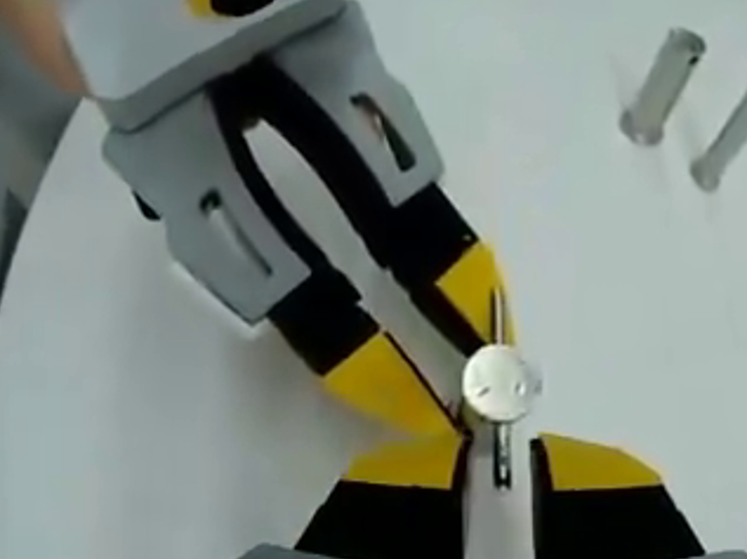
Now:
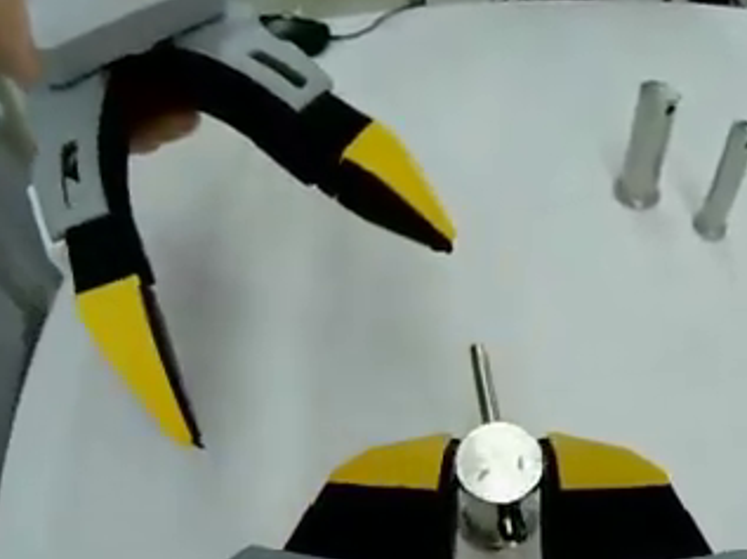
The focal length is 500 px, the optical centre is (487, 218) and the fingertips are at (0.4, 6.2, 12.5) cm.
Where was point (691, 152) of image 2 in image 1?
[701, 100]
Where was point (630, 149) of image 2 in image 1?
[645, 87]
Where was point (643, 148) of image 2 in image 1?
[658, 89]
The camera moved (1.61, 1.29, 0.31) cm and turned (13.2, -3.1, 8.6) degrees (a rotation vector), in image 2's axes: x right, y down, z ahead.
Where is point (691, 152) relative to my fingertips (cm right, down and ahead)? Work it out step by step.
Match in image 1: (701, 100)
Lens distortion: too large to triangulate
Depth: about 28.8 cm
Right of the camera: about 12.5 cm
Down from the camera: about -4.1 cm
From the fingertips = (right, down, depth) - fingertips = (12.5, -4.1, 28.8) - (0.4, 6.2, 12.5) = (12.1, -10.3, 16.3) cm
Would closing now pinch that exact spot? no
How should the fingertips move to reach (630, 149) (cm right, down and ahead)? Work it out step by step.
Match in image 1: (645, 87)
Lens distortion: too large to triangulate
Depth: about 23.6 cm
Right of the camera: about 7.0 cm
Down from the camera: about -3.3 cm
From the fingertips = (right, down, depth) - fingertips = (7.0, -3.3, 23.6) - (0.4, 6.2, 12.5) = (6.6, -9.5, 11.1) cm
Would closing now pinch that exact spot? no
